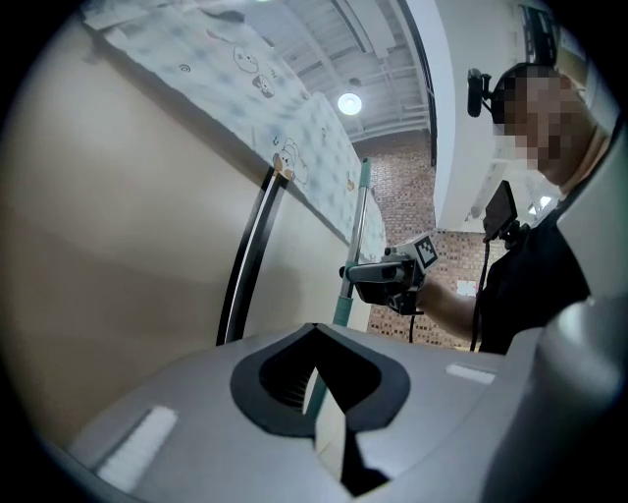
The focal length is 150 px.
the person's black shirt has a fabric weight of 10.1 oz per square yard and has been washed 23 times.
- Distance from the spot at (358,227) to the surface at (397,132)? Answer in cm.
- 470.6 centimeters
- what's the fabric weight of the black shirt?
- the black shirt's fabric weight is 10.1 oz per square yard.
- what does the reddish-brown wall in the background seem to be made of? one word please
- brick
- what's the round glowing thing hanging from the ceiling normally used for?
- it's used to light up the room.
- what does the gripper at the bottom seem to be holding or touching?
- looks like a thin green and white piece
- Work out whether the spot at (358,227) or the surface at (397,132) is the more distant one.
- the surface at (397,132)
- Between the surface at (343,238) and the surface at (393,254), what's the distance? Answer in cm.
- 21.1 centimeters
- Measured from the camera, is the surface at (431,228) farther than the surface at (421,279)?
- yep
